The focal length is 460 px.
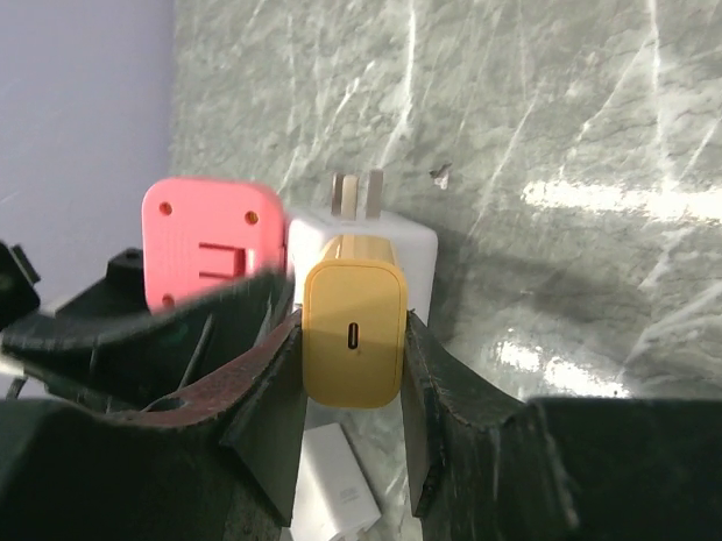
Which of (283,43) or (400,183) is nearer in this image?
(400,183)

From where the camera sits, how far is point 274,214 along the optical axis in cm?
19.1

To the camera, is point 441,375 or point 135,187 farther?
point 135,187

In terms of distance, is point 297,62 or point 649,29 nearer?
point 649,29

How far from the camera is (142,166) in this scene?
0.63m

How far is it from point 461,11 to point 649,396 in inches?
6.55

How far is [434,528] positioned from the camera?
0.269 ft

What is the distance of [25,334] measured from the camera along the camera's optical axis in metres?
0.19

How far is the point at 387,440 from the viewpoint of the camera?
240mm

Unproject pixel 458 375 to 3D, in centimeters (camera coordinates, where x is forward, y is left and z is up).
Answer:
(9.1, -1.9, -2.1)

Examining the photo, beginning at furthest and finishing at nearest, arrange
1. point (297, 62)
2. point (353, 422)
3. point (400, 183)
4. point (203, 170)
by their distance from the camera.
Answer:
point (203, 170), point (297, 62), point (353, 422), point (400, 183)

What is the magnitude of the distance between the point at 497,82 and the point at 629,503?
0.587ft

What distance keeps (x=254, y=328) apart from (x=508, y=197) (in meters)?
0.11

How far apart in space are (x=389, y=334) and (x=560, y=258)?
0.251ft

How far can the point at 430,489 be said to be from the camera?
79mm

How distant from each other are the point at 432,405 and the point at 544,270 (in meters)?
0.10

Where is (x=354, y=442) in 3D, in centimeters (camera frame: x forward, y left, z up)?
(26.3, 0.4, -9.9)

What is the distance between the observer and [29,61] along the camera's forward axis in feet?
1.79

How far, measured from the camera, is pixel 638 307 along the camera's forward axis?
139 mm

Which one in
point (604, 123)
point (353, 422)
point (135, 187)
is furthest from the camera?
point (135, 187)

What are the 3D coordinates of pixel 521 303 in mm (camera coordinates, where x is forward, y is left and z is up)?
(172, -61, -12)

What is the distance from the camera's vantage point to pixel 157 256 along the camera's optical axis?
197mm

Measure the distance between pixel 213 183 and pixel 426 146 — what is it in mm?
97
